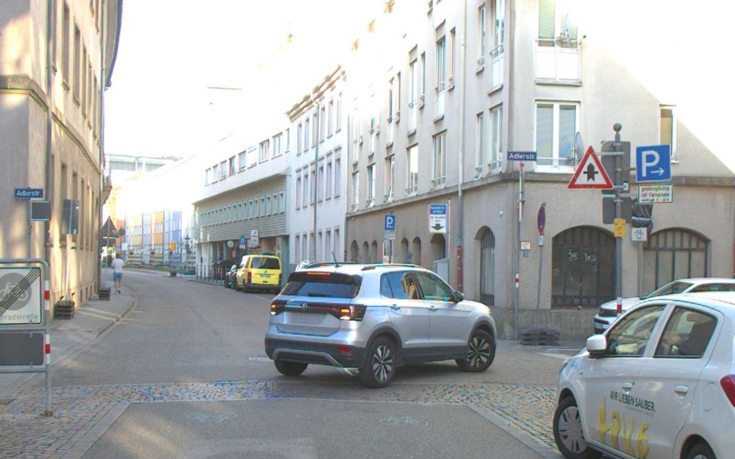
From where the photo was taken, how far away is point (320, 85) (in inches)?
1982

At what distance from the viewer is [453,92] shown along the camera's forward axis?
28.5 m

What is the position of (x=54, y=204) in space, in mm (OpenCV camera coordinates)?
(-8021, -605, 25930)

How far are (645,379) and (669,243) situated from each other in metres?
17.6

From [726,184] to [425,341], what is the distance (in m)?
12.7

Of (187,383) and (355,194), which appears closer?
(187,383)

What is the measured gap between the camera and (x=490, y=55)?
2531 centimetres

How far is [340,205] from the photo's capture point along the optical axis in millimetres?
46574

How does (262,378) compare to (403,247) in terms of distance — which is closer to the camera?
(262,378)

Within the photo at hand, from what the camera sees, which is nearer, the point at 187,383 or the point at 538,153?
the point at 187,383

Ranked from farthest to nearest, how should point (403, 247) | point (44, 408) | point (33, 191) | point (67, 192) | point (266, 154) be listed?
point (266, 154) > point (403, 247) > point (67, 192) > point (33, 191) > point (44, 408)

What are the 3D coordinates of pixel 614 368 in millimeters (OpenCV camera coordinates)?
(1960, 1053, 8089)

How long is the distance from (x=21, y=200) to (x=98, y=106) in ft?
64.9

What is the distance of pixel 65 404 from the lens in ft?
38.3

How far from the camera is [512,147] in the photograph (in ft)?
77.2

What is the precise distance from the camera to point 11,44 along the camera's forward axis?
21.9 m

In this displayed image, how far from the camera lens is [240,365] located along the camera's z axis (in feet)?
50.3

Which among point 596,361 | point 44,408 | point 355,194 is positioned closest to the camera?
point 596,361

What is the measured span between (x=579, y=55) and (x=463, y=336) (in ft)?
36.1

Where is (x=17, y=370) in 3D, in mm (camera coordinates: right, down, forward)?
(-5191, 1986, 14906)

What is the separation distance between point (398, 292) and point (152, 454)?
614cm

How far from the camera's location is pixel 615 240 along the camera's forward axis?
2377 cm

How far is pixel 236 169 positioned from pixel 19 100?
179 ft
